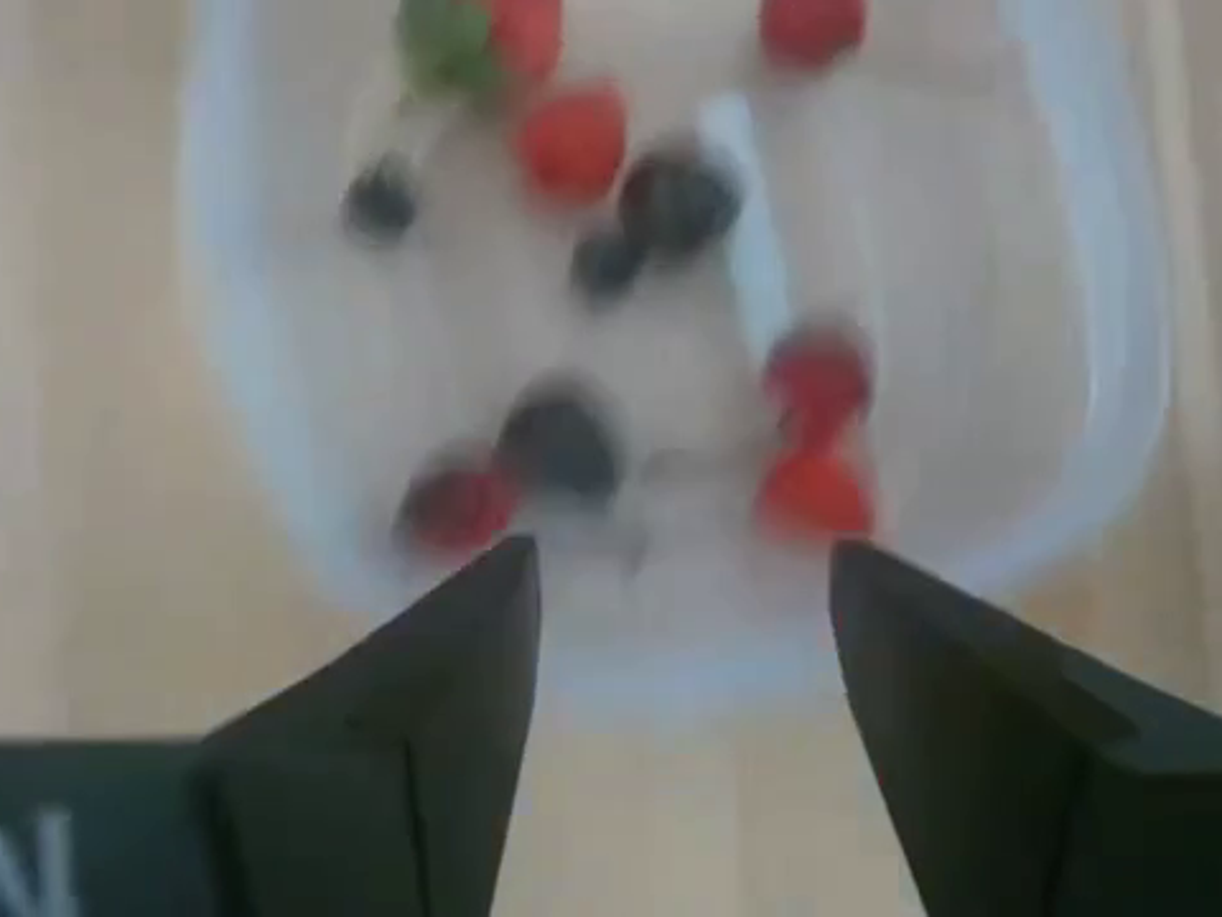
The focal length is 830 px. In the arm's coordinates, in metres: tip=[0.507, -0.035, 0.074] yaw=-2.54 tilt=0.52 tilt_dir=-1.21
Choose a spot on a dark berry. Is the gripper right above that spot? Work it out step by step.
Dark berry: pixel (378, 205)
Where the gripper would land: (616, 593)
Offset right in the image ~ -0.054 m
Offset up in the image ~ 0.084 m
Image right, in the arm's axes = (cos(yaw), sin(yaw)) = (cos(-2.54), sin(-2.54)) = (-0.824, -0.566)
Image up, in the arm's axes = (-sin(yaw), cos(yaw)) = (0.566, -0.824)
Move = offset right * image right + offset up * image up = -0.054 * (-0.824, -0.566) + 0.084 * (0.566, -0.824) = (0.092, -0.039) m
Target = tip + move = (0.507, -0.035) + (0.092, -0.039) = (0.599, -0.074) m
Distance to move = sqrt(0.092**2 + (-0.039)**2) = 0.100 m
Lined up (within 0.02 m)? 0.100 >= 0.02, so no
